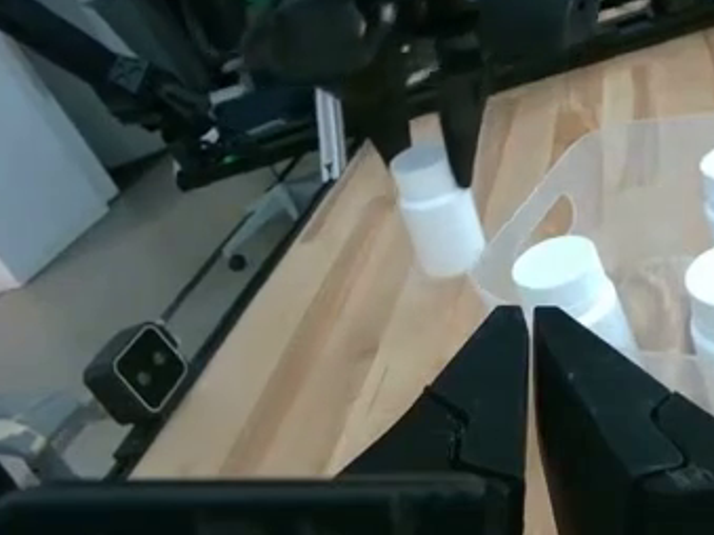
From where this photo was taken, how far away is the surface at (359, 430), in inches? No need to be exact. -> Somewhere near 15 inches.
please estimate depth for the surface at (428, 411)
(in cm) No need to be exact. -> 7 centimetres.
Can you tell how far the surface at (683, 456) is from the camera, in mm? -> Close to 59 millimetres.
